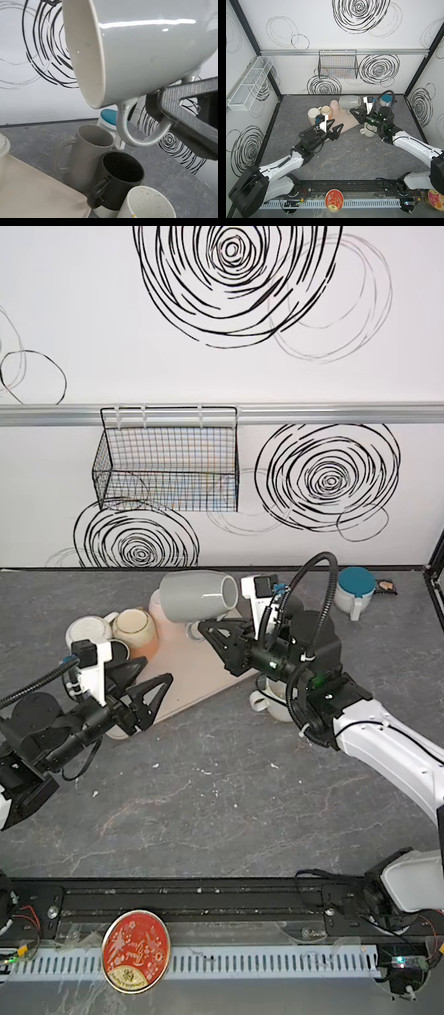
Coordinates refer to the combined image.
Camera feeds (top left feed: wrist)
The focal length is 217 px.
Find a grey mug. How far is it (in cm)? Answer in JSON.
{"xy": [139, 34], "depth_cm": 11.9}
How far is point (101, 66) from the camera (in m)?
0.116
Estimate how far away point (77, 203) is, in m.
0.427
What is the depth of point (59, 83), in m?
0.646
